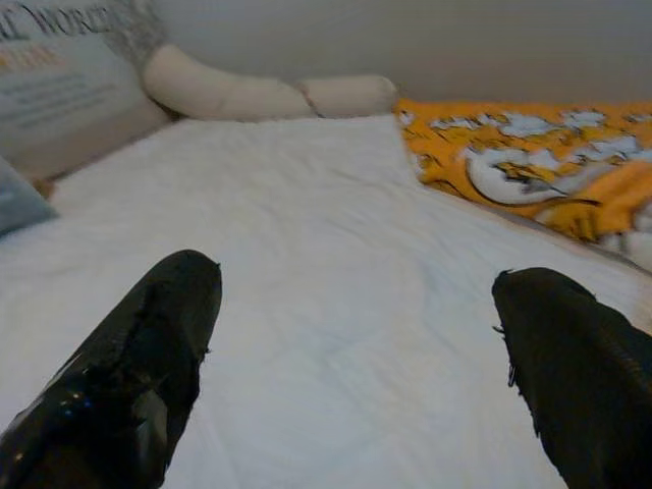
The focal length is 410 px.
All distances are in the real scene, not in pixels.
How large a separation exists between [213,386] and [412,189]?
1.623 ft

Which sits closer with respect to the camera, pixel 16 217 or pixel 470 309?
pixel 470 309

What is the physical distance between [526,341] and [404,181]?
696 mm

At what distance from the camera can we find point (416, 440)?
0.315 metres

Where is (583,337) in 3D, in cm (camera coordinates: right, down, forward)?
(4.4, 1.7, 7.1)

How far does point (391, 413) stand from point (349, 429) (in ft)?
0.122

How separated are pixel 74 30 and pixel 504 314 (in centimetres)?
121.1

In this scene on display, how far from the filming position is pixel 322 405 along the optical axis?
0.346m

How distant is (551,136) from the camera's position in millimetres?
935

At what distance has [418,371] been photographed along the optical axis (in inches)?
14.64

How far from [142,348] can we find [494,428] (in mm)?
325

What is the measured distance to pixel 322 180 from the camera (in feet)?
2.592

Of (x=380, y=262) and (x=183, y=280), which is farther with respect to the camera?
(x=380, y=262)

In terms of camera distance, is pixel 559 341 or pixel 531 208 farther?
pixel 531 208

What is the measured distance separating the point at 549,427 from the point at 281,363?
333 mm

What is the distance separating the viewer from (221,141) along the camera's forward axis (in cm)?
105.7

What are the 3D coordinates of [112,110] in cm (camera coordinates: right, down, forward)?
(-53.3, -32.5, 103.3)

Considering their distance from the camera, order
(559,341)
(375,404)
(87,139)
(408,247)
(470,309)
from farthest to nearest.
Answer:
(87,139) > (408,247) > (470,309) > (375,404) > (559,341)

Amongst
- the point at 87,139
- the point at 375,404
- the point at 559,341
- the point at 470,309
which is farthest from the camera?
the point at 87,139

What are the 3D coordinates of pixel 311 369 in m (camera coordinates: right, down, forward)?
(-0.013, 0.119, 0.381)

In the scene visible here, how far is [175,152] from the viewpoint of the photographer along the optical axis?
0.993 meters

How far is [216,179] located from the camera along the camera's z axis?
2.695ft

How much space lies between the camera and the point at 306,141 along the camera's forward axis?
1023 mm
